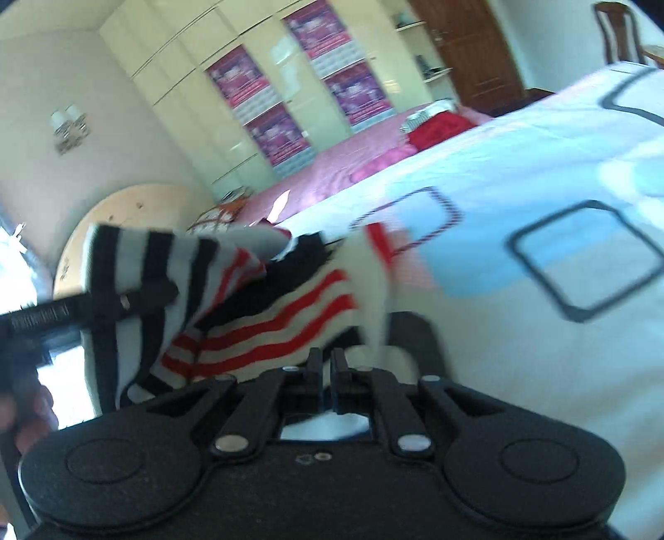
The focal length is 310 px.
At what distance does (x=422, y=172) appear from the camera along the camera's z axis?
1.225ft

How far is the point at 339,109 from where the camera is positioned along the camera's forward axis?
2227mm

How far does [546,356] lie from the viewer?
138 mm

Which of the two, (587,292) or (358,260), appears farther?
(358,260)

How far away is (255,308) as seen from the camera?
1.017 feet

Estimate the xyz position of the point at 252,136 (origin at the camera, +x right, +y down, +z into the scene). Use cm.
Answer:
(-63.0, -124.1, 237.6)

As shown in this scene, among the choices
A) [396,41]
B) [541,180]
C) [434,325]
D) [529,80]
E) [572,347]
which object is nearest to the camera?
[572,347]

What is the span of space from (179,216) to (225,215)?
0.47 metres

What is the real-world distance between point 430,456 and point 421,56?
122.19 inches

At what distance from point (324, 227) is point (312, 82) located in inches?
89.12

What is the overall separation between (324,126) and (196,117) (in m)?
1.12

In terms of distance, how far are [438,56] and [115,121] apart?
9.350 feet

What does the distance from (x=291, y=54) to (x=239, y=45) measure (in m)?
0.43

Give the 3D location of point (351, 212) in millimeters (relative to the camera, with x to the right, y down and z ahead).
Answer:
(33, -90, 394)

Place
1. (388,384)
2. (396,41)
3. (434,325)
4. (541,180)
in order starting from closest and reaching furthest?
1. (388,384)
2. (434,325)
3. (541,180)
4. (396,41)

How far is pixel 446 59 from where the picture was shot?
2207 mm

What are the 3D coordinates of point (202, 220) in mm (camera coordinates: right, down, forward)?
(-818, -409, 1908)

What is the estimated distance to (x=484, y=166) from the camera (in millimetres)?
305

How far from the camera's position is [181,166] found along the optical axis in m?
2.36

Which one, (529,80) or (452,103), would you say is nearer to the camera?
(452,103)

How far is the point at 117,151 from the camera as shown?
170.8cm

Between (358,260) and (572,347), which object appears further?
(358,260)

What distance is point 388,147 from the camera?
1309mm
